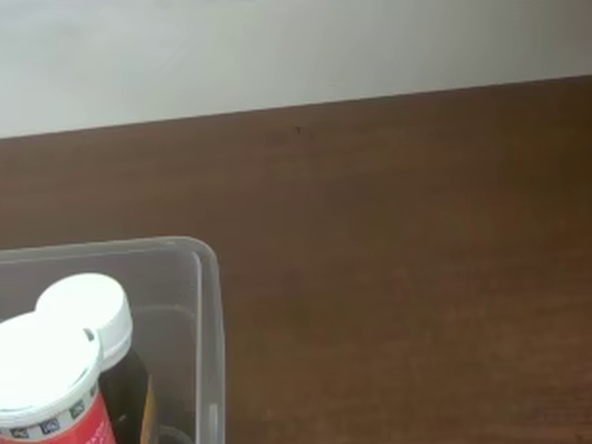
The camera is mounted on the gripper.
Of pixel <289, 302> and pixel <79, 172>, the more distant from the viewpoint is pixel <79, 172>.
Of pixel <427, 298> and pixel <493, 39>, the more remote from the camera is pixel <493, 39>.
As far as I can tell, pixel <97, 118> is 60.3 centimetres from the camera.
The camera sees pixel <446, 377> at a depth of 32.9 centimetres.
